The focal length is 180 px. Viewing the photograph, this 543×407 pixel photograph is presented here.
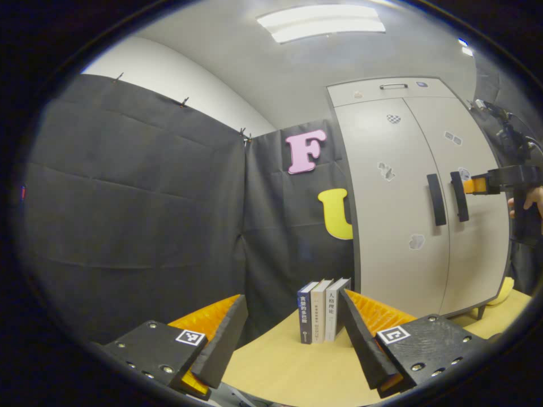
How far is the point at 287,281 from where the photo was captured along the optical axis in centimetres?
113.8

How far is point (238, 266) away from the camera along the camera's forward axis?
1.11m

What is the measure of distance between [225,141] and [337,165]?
837 mm

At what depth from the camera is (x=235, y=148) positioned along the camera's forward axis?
52.25 inches

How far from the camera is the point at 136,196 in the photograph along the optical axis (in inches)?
28.59

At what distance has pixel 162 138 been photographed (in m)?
0.87

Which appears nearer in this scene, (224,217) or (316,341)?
(316,341)

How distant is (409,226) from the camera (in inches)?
15.48

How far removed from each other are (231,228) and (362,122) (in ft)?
3.25

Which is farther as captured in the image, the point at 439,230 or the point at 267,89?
the point at 267,89

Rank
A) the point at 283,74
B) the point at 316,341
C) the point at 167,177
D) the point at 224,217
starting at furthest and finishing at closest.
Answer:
the point at 283,74 > the point at 224,217 > the point at 167,177 > the point at 316,341

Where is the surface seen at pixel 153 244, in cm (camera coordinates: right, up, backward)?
(-61.0, -23.1, -76.0)

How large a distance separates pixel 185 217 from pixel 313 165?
2.826 ft

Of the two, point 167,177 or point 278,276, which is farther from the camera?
point 278,276

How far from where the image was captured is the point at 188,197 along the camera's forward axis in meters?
0.97

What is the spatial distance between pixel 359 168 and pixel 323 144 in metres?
0.69

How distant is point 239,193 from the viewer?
1260 millimetres

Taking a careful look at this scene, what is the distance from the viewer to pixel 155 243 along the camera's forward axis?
770 millimetres

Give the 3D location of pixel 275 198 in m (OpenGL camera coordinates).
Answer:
(0.028, 0.041, -1.213)

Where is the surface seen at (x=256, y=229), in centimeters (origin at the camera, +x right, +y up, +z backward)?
(-10.3, -20.1, -120.8)

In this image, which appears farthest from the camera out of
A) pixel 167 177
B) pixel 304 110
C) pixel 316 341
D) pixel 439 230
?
pixel 304 110

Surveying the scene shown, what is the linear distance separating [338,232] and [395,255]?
617 millimetres

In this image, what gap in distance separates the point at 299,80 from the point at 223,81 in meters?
1.10
